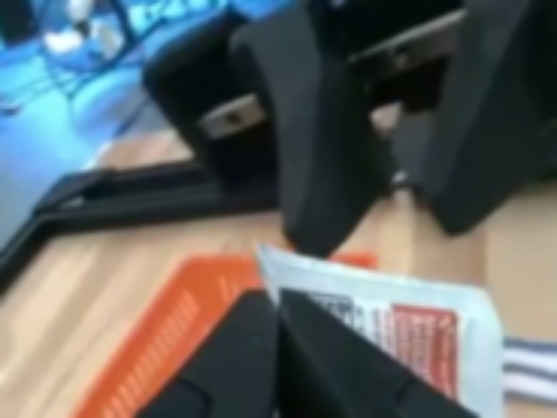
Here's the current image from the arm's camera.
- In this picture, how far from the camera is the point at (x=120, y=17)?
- roughly 471.3 cm
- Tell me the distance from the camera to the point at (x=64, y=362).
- roughly 43.8 cm
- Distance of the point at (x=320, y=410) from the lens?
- roughly 7.7 cm
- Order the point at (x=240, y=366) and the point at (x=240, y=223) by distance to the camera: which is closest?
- the point at (x=240, y=366)
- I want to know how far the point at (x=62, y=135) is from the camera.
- roughly 377.6 cm
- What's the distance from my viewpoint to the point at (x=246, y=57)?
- roughly 19.3 cm
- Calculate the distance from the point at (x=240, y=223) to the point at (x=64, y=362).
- roughly 16.9 cm
